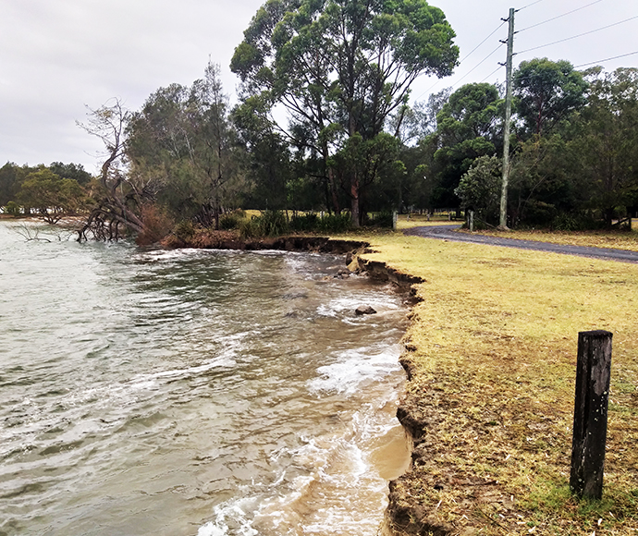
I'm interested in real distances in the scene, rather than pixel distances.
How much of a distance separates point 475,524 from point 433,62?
27.2m

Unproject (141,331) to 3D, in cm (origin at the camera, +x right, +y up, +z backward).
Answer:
(-338, -120, -792)

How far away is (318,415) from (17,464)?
278cm

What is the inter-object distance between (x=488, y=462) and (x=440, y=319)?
3598 millimetres

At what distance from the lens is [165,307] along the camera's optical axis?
9992 mm

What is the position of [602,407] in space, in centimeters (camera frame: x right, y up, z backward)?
(146, -71, -214)

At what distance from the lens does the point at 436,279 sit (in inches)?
374

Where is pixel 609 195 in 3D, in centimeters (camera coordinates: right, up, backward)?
(1348, 337, -1933)

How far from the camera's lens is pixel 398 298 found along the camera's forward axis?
9.63 m

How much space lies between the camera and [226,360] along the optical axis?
6.16 meters

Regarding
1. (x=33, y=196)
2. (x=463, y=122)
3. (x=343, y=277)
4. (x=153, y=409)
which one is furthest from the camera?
(x=33, y=196)

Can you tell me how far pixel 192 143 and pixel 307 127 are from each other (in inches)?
468

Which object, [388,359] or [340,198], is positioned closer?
[388,359]

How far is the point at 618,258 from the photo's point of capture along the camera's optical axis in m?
12.3

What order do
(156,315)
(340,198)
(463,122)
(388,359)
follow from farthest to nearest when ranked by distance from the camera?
(463,122) > (340,198) > (156,315) > (388,359)

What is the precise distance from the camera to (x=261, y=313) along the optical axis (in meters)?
9.06

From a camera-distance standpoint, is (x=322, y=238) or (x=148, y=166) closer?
(x=322, y=238)

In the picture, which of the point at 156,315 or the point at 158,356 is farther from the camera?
the point at 156,315

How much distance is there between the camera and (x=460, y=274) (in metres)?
10.1

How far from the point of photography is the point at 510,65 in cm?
2269

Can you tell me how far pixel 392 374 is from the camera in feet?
17.2

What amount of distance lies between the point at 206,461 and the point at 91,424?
160 centimetres

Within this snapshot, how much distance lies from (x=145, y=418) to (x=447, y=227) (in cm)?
2802
